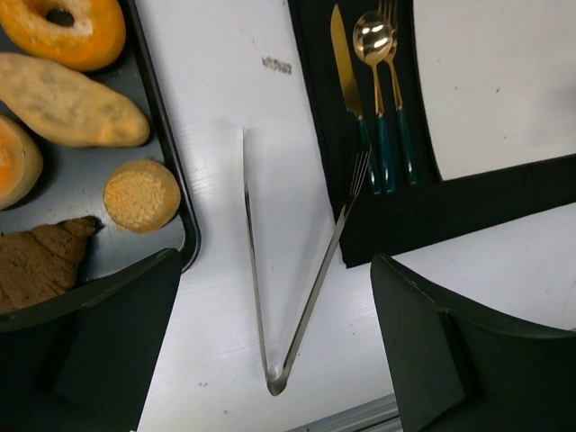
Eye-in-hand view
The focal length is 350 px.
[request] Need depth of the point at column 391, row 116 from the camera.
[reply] 36.9 centimetres
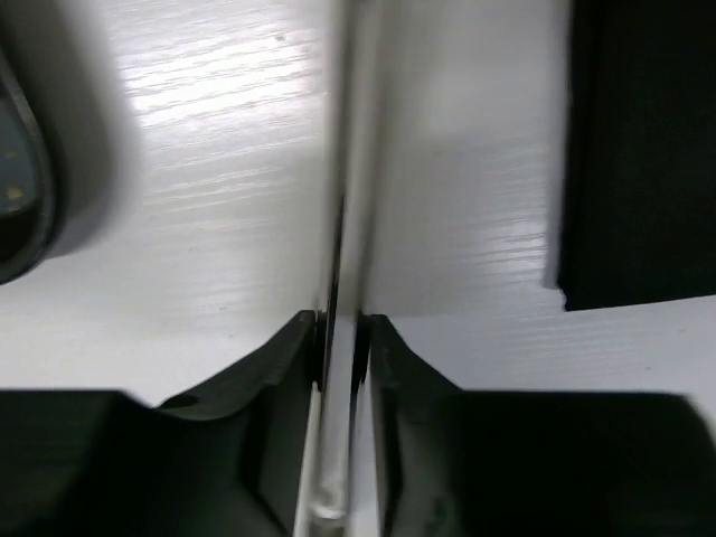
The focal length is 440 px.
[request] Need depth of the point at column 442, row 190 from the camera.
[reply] 13.7 centimetres
